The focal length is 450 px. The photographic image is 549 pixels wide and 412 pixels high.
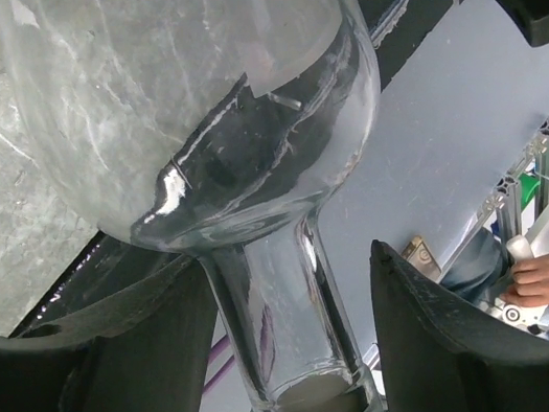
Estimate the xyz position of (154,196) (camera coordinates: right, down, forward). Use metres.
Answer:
(-0.025, -0.002, 0.099)

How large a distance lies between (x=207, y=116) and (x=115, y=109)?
0.020 meters

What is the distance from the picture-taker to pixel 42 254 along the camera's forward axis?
0.257 meters

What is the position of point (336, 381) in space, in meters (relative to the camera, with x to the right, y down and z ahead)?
(0.015, 0.043, 0.112)

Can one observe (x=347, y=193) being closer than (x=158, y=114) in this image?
No

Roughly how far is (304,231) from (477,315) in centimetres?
4.1

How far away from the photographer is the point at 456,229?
65.4 centimetres

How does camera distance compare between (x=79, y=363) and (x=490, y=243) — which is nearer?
(x=79, y=363)

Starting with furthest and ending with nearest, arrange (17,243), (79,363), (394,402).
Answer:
(17,243) > (394,402) > (79,363)

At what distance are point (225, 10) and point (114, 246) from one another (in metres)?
0.226

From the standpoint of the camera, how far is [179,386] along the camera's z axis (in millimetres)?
106

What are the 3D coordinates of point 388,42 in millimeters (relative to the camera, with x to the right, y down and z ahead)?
(87, -125, 336)

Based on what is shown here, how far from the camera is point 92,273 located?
0.282m

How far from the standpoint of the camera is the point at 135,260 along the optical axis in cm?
29.7

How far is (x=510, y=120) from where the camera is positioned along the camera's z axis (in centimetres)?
58.3

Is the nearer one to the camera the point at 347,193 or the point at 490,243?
the point at 347,193

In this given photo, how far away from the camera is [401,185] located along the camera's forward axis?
47.4 cm

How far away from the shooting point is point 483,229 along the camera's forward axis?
758mm

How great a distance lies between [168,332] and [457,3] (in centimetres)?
37.9

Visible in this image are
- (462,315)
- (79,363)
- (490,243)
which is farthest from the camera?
(490,243)

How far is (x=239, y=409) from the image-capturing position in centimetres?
48.6

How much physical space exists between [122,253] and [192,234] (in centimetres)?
20.3

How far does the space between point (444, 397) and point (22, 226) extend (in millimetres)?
234
